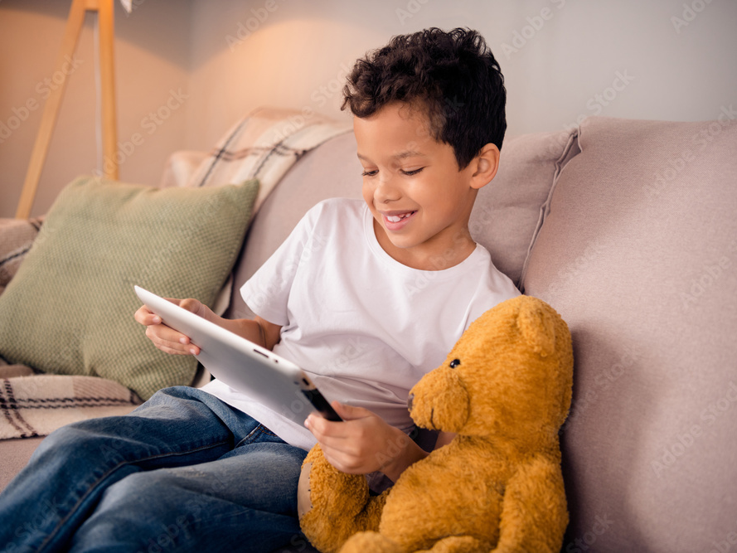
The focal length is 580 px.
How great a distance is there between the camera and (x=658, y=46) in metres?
1.12

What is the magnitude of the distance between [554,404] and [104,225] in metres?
1.07

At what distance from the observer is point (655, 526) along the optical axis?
25.2 inches

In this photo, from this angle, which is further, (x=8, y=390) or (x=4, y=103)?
(x=4, y=103)

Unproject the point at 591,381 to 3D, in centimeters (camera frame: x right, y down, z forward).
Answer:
(28, 13, 73)

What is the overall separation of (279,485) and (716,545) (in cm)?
50

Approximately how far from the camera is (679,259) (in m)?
0.73

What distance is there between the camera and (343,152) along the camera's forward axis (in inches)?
50.8

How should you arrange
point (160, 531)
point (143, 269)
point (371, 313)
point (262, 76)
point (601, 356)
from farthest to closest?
1. point (262, 76)
2. point (143, 269)
3. point (371, 313)
4. point (601, 356)
5. point (160, 531)

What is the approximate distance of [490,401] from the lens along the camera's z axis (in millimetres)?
646

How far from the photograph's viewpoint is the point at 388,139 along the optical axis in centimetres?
83

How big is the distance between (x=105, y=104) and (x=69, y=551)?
161cm

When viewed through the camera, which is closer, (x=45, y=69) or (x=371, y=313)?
(x=371, y=313)

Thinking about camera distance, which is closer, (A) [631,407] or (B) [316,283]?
(A) [631,407]

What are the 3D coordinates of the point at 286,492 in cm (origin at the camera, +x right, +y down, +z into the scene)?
(-11, 28, 76)

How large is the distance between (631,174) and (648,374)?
0.31 meters

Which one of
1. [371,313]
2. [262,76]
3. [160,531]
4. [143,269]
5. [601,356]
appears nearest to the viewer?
[160,531]

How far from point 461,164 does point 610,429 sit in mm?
420

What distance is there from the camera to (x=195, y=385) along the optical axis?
47.7 inches

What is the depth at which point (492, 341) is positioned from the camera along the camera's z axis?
2.17 feet

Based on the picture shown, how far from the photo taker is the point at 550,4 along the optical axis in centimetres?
126

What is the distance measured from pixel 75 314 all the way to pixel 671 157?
3.76ft

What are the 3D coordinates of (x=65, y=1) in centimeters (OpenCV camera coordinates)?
(-117, -107, 224)
